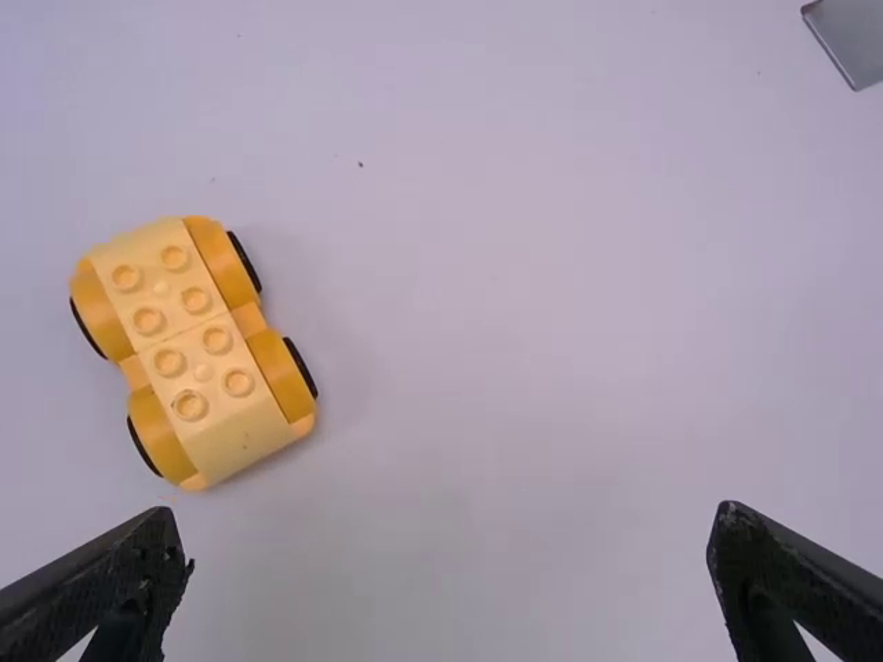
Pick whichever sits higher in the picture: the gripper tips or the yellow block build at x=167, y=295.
The yellow block build at x=167, y=295.

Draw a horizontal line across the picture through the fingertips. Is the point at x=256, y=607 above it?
No.

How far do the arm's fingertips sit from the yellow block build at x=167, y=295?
13.2 centimeters.

